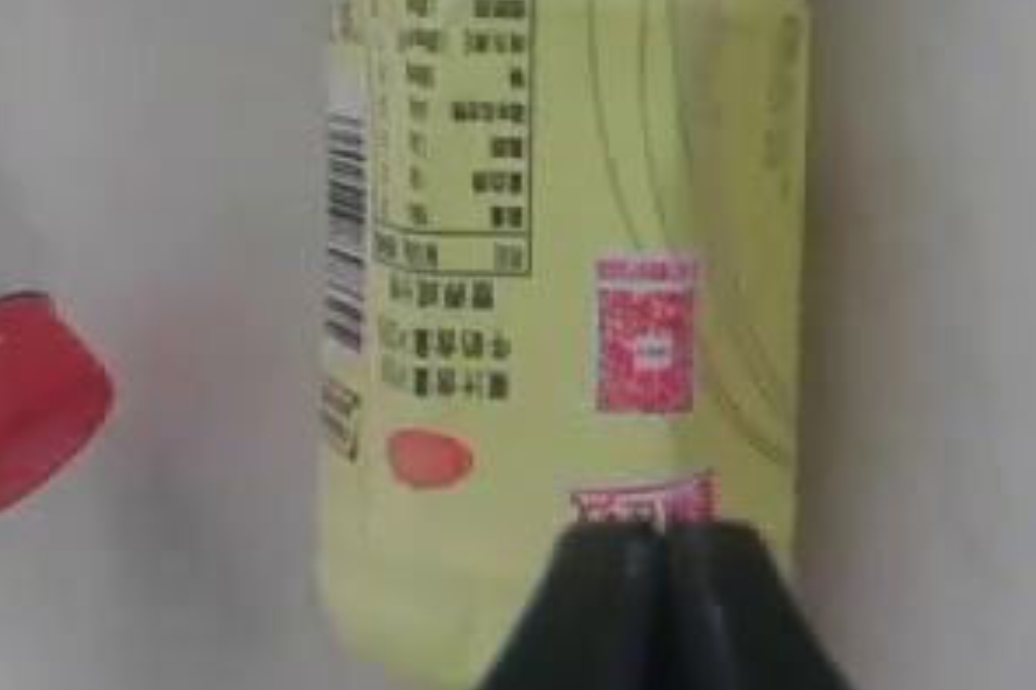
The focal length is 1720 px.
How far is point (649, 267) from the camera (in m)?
0.20
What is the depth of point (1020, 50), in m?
0.24
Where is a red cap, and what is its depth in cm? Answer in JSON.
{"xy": [8, 394], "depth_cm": 25.4}
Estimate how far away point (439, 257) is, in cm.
20.5
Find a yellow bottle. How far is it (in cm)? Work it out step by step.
Position in the image: (568, 33)
Edge pixels: (332, 58), (808, 65)
Apparent span = √((808 - 332)² + (65 - 58)²) = 476 px
Actual span ≈ 6.0 cm
Distance = focal length × actual span / apparent span = 1720 × 6.0 / 476 = 21.7 cm
